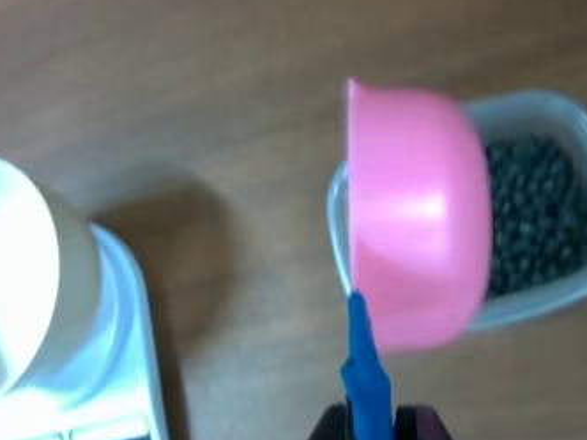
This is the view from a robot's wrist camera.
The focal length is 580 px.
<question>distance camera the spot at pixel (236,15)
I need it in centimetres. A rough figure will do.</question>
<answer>Roughly 48 cm.</answer>
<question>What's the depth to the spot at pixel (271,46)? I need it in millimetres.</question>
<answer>Roughly 460 mm.</answer>
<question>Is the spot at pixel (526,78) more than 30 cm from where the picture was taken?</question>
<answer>Yes.</answer>
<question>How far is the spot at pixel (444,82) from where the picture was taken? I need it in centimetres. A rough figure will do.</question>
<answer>Roughly 40 cm.</answer>
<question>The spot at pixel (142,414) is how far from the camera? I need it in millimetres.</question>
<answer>Roughly 423 mm.</answer>
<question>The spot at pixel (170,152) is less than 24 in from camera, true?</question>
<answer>Yes.</answer>
